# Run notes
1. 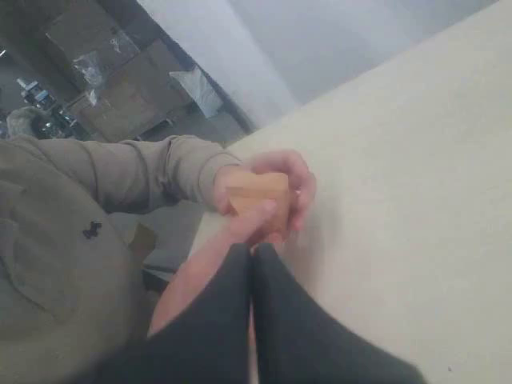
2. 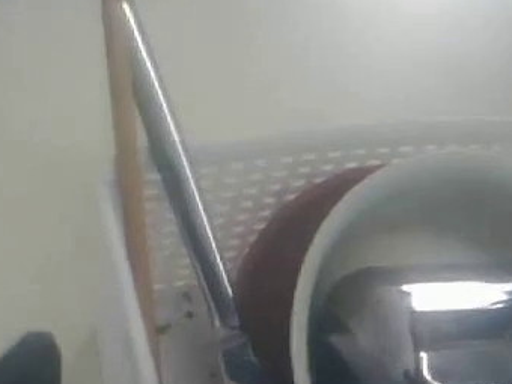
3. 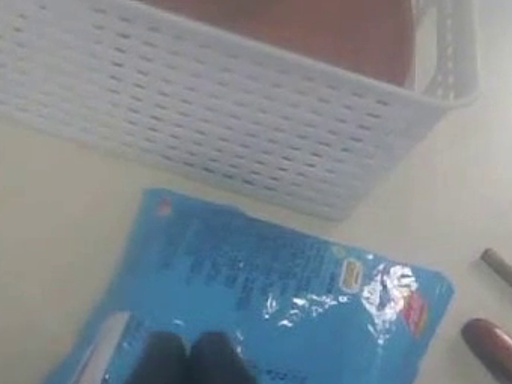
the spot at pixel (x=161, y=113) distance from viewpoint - 293 mm
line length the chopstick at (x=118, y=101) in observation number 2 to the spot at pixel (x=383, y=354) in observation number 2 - 105 mm
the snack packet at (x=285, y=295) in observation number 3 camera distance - 259 mm
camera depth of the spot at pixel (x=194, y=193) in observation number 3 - 326 mm
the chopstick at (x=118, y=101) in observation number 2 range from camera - 220 mm
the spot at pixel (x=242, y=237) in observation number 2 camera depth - 260 mm
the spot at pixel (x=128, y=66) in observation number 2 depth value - 222 mm
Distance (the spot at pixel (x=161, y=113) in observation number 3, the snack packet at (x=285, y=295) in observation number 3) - 89 mm
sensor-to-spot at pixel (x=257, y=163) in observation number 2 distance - 250 mm
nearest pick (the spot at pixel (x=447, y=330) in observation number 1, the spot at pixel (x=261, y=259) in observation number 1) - the spot at pixel (x=261, y=259) in observation number 1
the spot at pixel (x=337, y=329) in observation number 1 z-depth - 71 mm
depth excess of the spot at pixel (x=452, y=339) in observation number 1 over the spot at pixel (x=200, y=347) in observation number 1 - 155 mm
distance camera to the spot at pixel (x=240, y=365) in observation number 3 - 102 mm
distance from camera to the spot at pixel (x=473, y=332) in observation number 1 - 213 mm
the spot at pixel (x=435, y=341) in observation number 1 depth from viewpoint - 222 mm
